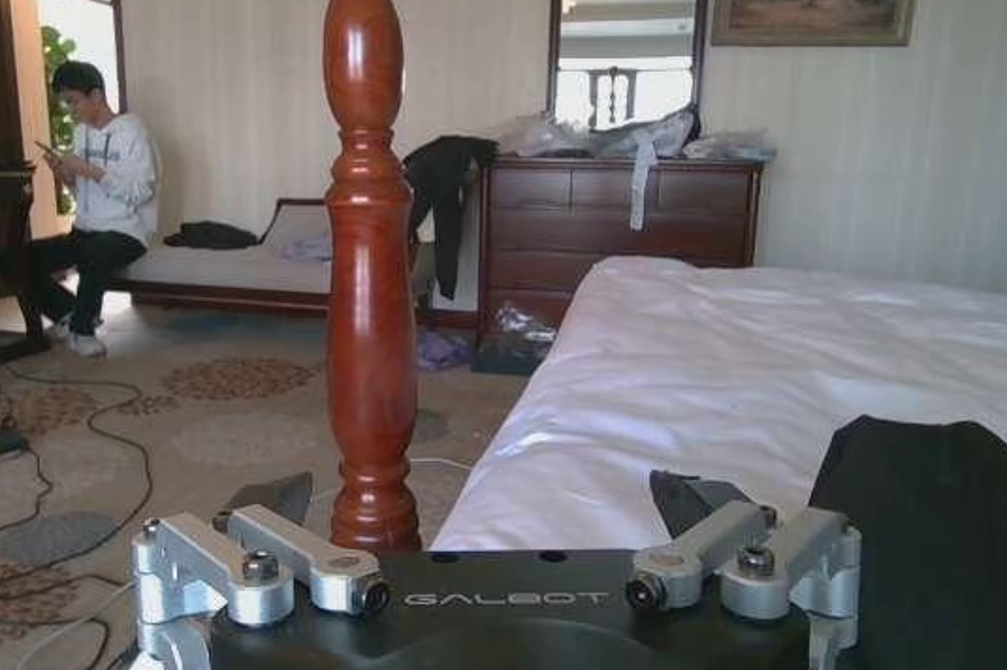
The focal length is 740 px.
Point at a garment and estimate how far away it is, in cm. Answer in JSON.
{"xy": [121, 202], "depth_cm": 332.5}
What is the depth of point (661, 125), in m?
3.072
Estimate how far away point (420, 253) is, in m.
3.121
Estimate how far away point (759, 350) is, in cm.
95.9
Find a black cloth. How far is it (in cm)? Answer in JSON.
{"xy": [211, 236], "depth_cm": 392.2}
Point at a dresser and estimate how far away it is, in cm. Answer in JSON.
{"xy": [556, 213], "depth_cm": 321.5}
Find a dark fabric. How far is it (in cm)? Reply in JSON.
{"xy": [95, 255], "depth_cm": 327.8}
